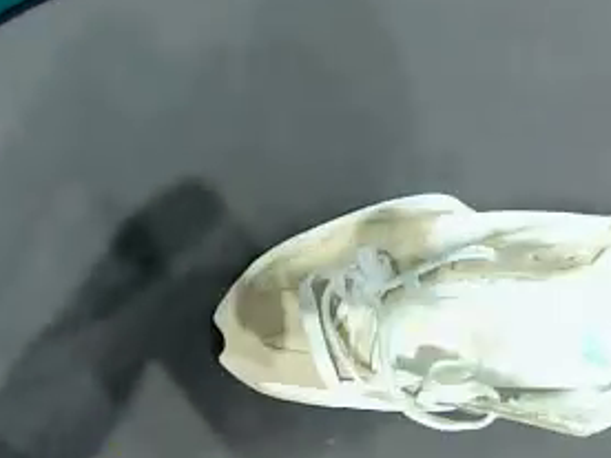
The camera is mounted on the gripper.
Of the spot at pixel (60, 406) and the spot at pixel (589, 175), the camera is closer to the spot at pixel (589, 175).
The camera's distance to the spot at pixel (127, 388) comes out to 316 millimetres.
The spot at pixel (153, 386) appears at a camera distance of 310 millimetres.
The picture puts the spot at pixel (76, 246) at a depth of 321 millimetres.
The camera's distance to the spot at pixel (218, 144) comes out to 293 millimetres.
